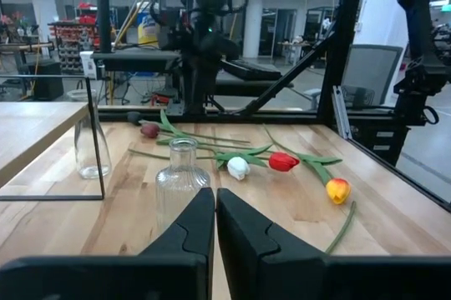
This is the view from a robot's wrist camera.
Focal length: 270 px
[request] Please give the horizontal and the vertical move that line up the jaws with the green stem at <337, 238>. In cm, please.
[reply] 16.4 cm to the right, then 15.1 cm down
[request] In this wrist-cam shot, is the white tulip right of the fingers? Write 1 for yes and 0 for no.
[reply] 1
[request] fingertips—the vase at <180, 180> distance? In cm, please.
[reply] 15.9 cm
[request] How far back from the lens is the green stem at <337, 238>? In cm, please.
[reply] 32.0 cm
